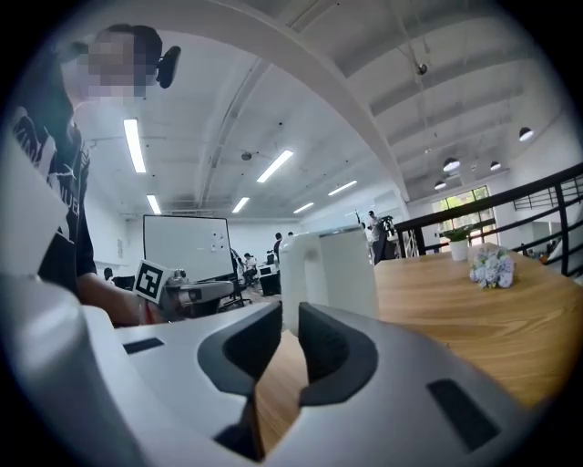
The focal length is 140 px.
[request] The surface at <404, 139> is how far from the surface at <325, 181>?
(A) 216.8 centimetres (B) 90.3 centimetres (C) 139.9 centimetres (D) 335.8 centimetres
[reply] (D)
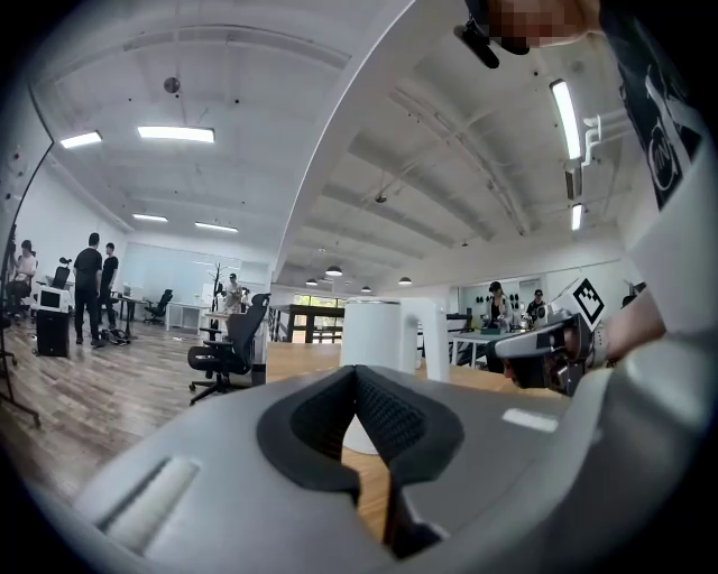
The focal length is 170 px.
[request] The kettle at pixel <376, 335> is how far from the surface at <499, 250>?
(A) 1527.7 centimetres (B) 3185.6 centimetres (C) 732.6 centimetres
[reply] (C)
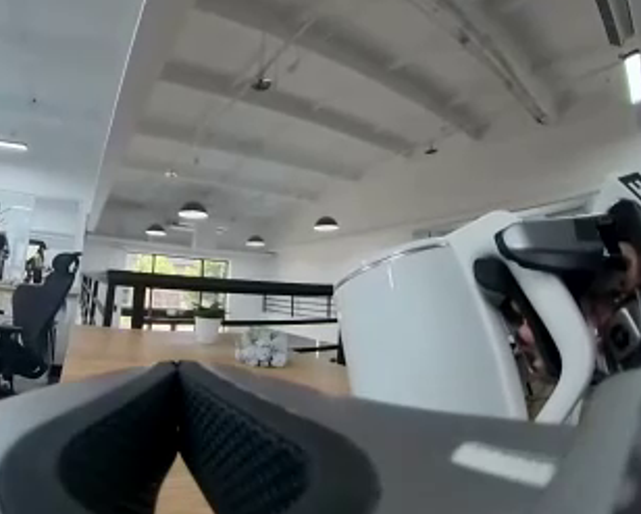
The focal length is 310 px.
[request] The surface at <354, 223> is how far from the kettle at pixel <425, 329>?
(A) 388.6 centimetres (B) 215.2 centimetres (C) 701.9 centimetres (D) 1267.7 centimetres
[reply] (C)
